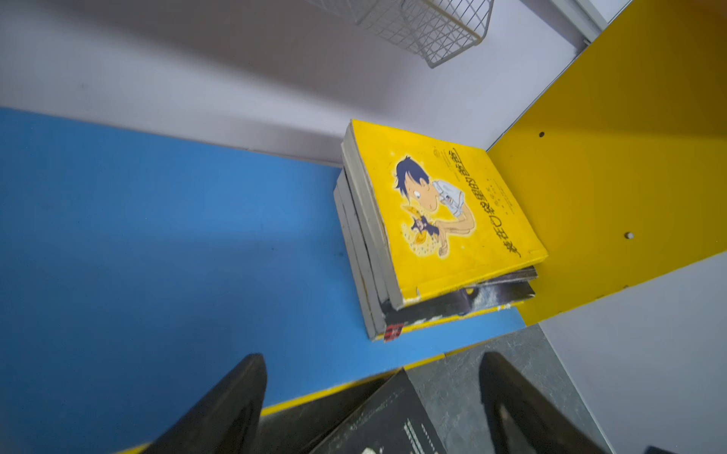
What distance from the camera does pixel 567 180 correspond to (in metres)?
0.268

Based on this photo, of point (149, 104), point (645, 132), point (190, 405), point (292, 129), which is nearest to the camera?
point (190, 405)

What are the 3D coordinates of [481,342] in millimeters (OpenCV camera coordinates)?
(115, 112, 257)

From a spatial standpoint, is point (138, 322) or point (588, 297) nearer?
point (138, 322)

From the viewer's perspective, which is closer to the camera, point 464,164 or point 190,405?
point 190,405

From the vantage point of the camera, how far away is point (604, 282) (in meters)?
0.239

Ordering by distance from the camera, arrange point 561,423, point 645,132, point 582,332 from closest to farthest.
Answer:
point 561,423 < point 645,132 < point 582,332

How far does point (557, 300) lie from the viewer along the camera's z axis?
0.272 metres

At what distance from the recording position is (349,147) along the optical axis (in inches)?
8.72

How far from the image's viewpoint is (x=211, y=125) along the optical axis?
0.402 meters

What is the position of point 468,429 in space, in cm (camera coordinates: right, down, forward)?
(13.7, 26.3, 34.9)

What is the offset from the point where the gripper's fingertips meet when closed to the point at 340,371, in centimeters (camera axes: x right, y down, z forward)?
(-1.8, 4.6, 8.5)

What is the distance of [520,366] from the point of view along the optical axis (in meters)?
0.457

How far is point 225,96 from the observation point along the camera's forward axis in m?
0.376

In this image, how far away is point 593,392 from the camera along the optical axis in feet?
1.594

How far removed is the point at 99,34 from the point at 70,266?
11.64 inches

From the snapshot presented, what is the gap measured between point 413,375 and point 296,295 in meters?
0.247

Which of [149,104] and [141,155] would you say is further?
[149,104]

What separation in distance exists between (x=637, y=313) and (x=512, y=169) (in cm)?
38.8

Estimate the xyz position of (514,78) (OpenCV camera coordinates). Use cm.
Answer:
(29.5, -27.5, 51.5)

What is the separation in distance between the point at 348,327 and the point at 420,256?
76 mm

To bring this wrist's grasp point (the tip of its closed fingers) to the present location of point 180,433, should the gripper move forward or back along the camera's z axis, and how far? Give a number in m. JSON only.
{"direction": "back", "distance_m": 0.034}

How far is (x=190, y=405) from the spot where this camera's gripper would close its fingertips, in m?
0.110

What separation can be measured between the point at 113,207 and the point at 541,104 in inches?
15.96

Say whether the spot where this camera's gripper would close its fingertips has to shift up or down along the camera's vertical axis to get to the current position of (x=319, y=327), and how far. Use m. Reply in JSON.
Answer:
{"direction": "down", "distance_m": 0.020}

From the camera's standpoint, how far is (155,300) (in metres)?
0.152

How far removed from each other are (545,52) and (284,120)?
1.652ft
